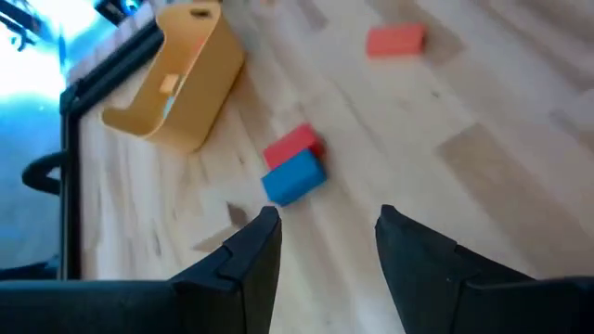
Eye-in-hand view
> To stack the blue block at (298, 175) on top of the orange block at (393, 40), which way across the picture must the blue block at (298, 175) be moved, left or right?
right
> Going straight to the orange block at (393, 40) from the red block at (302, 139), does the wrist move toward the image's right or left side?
right
